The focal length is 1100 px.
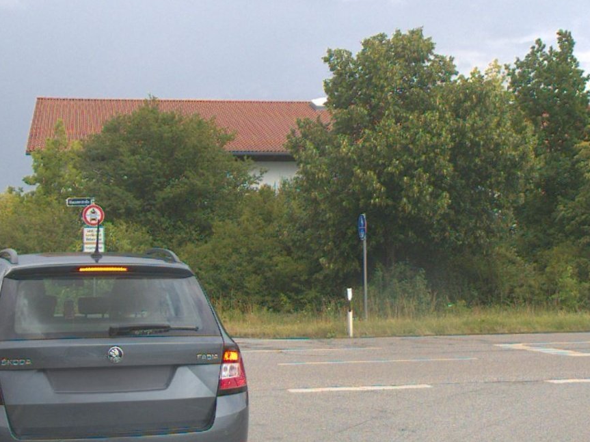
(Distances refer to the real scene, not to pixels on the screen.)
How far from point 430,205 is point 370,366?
54.9ft

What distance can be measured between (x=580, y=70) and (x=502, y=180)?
39.9 feet

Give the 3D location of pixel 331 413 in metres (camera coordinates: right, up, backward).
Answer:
(0.34, -1.73, -10.35)

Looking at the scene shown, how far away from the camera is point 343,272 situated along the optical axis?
32.8 metres

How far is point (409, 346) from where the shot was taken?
1966 centimetres

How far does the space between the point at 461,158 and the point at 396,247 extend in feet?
22.0

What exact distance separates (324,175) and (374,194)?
153cm

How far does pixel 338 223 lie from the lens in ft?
106

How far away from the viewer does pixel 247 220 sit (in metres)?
36.6

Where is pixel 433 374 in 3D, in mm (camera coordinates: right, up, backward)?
(1723, -1811, -13680)

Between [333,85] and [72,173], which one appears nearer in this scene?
[333,85]

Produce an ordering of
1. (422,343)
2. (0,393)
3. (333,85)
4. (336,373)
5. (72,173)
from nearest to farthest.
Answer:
(0,393)
(336,373)
(422,343)
(333,85)
(72,173)

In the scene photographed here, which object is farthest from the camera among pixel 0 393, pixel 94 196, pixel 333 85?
pixel 94 196

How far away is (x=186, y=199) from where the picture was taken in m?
38.4

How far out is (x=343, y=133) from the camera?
110 ft

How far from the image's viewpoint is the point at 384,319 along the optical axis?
86.8 ft

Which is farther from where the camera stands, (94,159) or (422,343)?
(94,159)

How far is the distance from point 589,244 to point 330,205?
12.3m

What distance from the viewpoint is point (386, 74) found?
32598 millimetres

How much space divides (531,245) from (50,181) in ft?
61.2

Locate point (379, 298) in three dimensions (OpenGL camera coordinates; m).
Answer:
(2.45, -2.12, -31.89)

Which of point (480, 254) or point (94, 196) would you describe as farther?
point (94, 196)

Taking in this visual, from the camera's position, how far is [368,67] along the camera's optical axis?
3283cm
